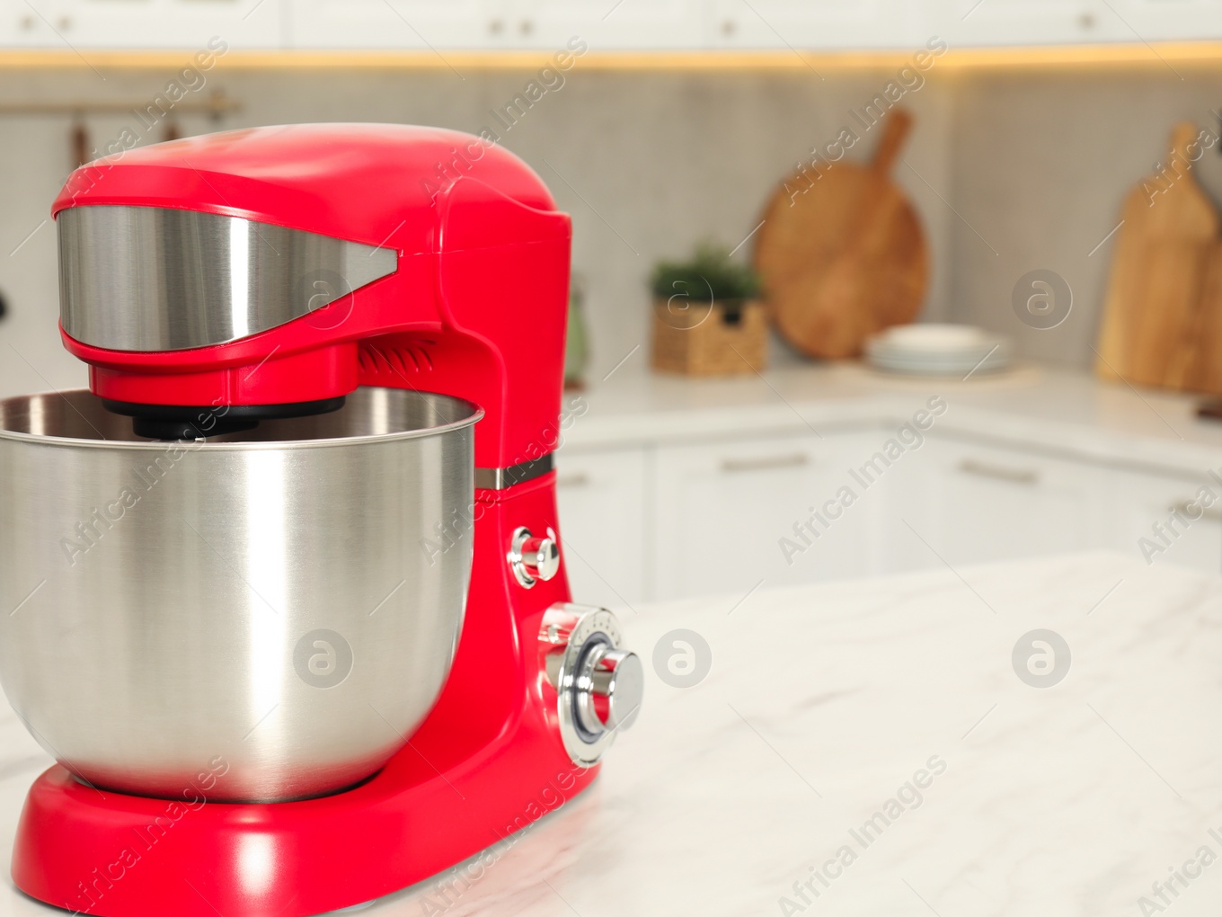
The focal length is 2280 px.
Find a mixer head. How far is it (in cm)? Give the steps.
Location: (313, 275)
Edge pixels: (62, 275), (567, 275)
Size in pixels = 567 - 62 = 505 px
Actual size ≈ 22.7 cm
Distance from the camera = focal length * actual size / size in pixels = 2280 * 22.7 / 505 = 102.5 cm
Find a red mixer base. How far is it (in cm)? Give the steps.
Location: (275, 837)
Edge pixels: (16, 872), (594, 772)
Size in pixels = sqrt((594 - 16)^2 + (872 - 772)^2) = 587 px
Actual size ≈ 26.3 cm
Distance from the camera = focal length * actual size / size in pixels = 2280 * 26.3 / 587 = 102.2 cm
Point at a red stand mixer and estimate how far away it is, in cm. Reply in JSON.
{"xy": [262, 371], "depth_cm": 101.7}
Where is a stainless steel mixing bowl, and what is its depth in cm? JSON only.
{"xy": [225, 587], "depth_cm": 96.4}
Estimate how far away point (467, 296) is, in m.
1.108
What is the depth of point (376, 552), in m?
0.990
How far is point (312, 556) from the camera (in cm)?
97.1
